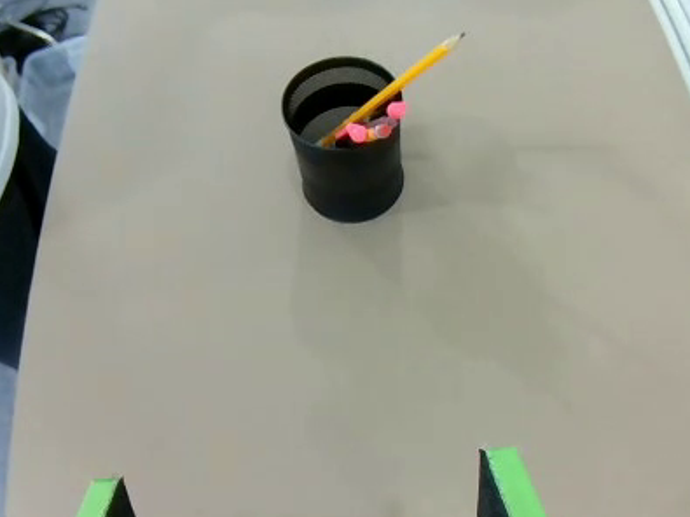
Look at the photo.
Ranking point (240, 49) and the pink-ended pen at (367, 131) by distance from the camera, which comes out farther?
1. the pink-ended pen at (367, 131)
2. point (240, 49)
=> 2.
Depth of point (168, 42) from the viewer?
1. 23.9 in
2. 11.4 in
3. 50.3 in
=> 1.
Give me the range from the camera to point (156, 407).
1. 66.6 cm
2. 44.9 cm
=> 2.
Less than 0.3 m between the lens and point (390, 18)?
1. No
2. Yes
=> 1.
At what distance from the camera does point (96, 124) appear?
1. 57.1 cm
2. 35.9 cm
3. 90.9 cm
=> 1.
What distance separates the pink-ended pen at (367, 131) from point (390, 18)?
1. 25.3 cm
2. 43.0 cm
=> 1.
